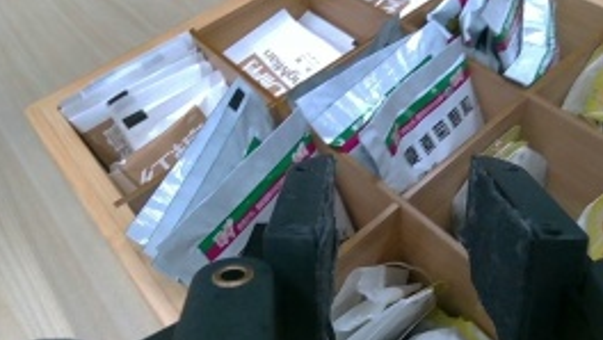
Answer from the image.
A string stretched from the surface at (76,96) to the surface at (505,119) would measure 0.177 m.
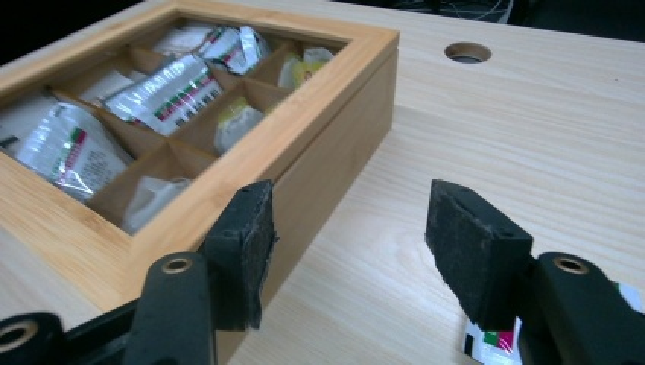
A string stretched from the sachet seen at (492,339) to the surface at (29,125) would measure 0.325 m.
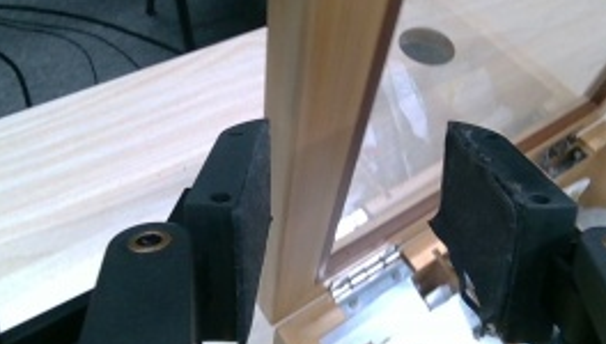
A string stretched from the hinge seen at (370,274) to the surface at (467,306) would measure 0.042 m.
